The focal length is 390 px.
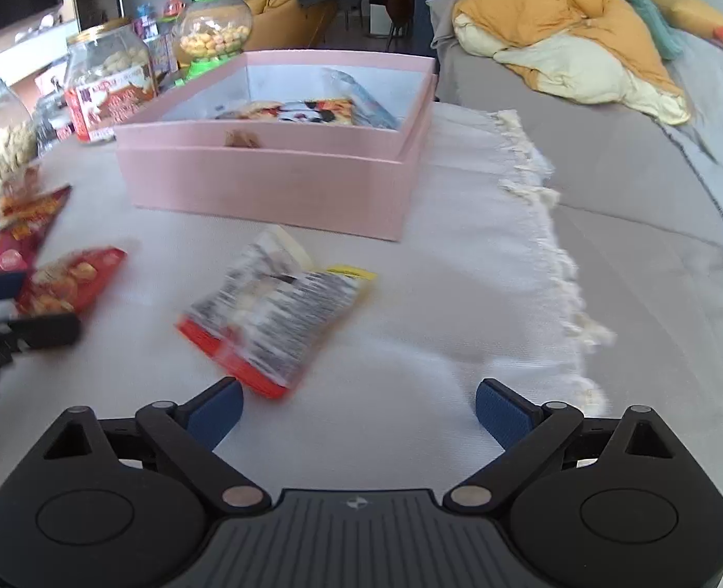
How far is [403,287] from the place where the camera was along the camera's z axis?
194 millimetres

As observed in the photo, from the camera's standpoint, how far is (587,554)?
37mm

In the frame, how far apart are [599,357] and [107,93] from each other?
522mm

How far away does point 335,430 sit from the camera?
0.467 feet

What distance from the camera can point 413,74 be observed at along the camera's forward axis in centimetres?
31.1

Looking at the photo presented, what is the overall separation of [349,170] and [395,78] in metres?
0.188

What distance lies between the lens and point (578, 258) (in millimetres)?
329

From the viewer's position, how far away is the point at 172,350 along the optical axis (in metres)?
0.166

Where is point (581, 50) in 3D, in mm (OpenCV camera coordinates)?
(476, -520, 609)

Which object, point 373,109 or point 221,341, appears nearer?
point 221,341

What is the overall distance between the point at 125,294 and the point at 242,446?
0.390 feet

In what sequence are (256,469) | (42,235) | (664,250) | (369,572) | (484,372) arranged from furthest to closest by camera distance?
(664,250)
(42,235)
(484,372)
(256,469)
(369,572)

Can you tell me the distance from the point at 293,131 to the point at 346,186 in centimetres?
4.1

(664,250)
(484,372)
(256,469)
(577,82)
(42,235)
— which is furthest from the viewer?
(577,82)

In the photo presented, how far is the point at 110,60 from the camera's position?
299mm

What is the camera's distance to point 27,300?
16.4 centimetres

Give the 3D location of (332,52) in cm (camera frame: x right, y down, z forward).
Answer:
(-2.8, -23.1, 31.7)

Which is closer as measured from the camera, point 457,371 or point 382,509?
point 382,509

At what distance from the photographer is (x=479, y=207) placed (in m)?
0.243

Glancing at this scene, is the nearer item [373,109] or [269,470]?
[269,470]

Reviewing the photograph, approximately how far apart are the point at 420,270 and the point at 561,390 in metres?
0.095

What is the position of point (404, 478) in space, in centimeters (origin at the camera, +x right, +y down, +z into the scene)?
(1.6, 6.7, 12.9)

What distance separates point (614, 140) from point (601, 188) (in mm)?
190
